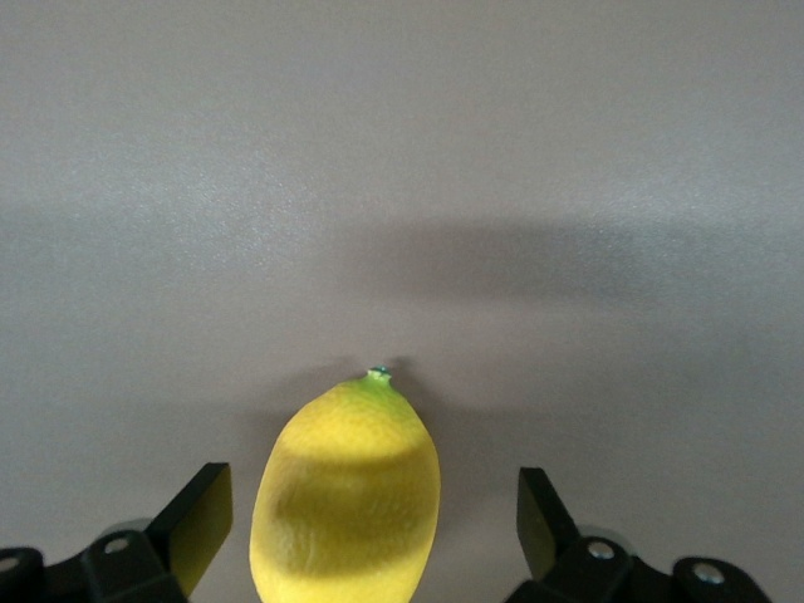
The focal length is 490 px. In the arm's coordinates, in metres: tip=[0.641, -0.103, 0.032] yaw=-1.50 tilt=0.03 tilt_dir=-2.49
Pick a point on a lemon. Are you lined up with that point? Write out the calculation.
Lemon: pixel (346, 496)
Spot straight below the gripper: (375, 491)
Gap right in the image ≈ -0.007 m
Gap up in the image ≈ 0.009 m
Image right, in the arm's axes = (cos(yaw), sin(yaw)) = (cos(-1.50), sin(-1.50)) = (0.071, -0.997)
Image up, in the arm's axes = (-sin(yaw), cos(yaw)) = (0.997, 0.071)
Move = gap right · image right + gap up · image up = -0.007 · (0.071, -0.997) + 0.009 · (0.997, 0.071) = (0.008, 0.008) m
Target = tip + move = (0.641, -0.103) + (0.008, 0.008) = (0.649, -0.095) m
Distance to move = √(0.008² + 0.008²) = 0.011 m
Lined up (within 0.02 m)? 0.011 < 0.02, so yes
